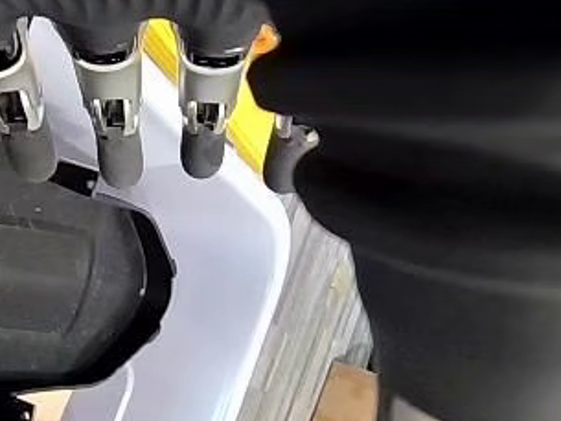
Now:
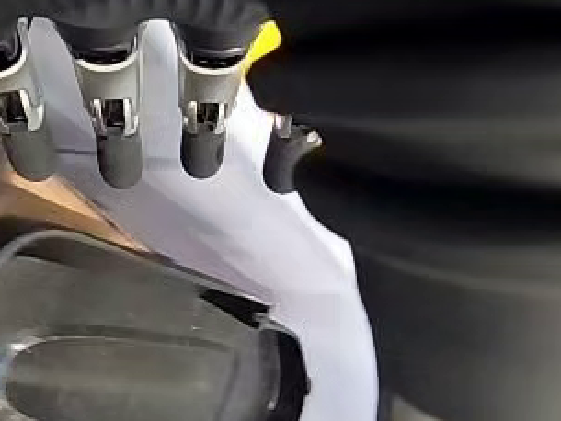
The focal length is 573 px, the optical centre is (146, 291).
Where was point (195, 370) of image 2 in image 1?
[49, 253]
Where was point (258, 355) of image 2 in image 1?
[116, 238]
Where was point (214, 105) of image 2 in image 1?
on the gripper
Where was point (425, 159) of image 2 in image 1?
on the gripper
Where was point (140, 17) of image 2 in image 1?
on the gripper
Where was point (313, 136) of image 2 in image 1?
on the gripper
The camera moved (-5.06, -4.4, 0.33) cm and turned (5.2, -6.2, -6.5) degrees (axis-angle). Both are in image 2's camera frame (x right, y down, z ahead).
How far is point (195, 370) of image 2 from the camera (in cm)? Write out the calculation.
Match in image 1: (49, 253)
Lens distortion: small
Corrected for the turn = (49, 253) rotated by (-5.2, 6.2, 6.5) degrees = (114, 298)
Parallax in x = 114 − 195 = -81 px
Pixels from centre = 114 − 146 = -32 px
Depth = (focal length × move right − pixels from centre × move ahead) / parallax = (573 × (-5.06) − (-32) × 0.33) / (-81) = (-2899.38 − (-10.56)) / (-81) = -2888.82 / (-81) = 35.7 cm
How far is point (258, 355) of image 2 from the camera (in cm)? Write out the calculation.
Match in image 1: (116, 238)
Lens distortion: small
Corrected for the turn = (116, 238) rotated by (-5.2, 6.2, 6.5) degrees = (181, 291)
Parallax in x = 181 − 258 = -77 px
Pixels from centre = 181 − 146 = 35 px
Depth = (focal length × move right − pixels from centre × move ahead) / parallax = (573 × (-5.06) − 35 × 0.33) / (-77) = (-2899.38 − 11.55) / (-77) = -2910.93 / (-77) = 37.8 cm
